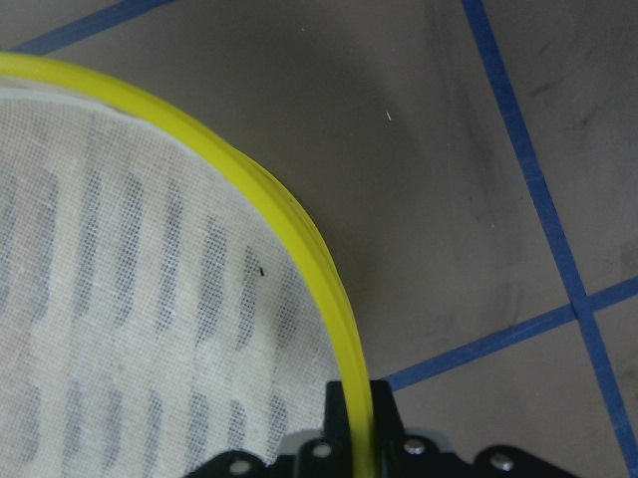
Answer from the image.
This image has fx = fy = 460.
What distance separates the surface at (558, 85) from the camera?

~0.244 metres

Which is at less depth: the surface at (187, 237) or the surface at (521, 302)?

the surface at (187, 237)

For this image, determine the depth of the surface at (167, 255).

~0.157 metres

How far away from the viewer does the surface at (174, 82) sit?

~0.240 metres

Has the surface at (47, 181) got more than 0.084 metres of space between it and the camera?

yes

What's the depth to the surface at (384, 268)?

~0.251 metres

